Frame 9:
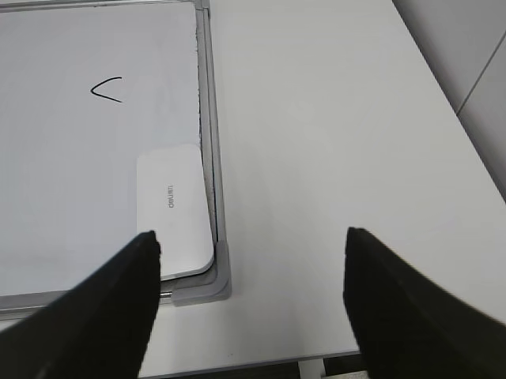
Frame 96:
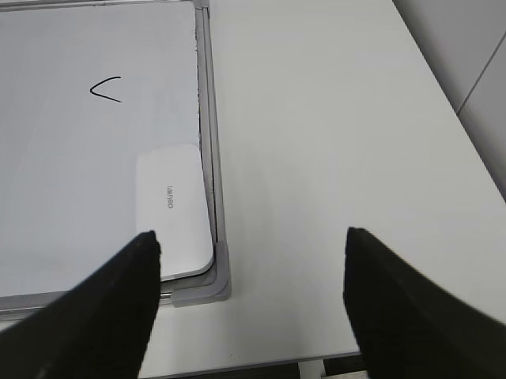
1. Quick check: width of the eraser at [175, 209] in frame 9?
6.2 centimeters
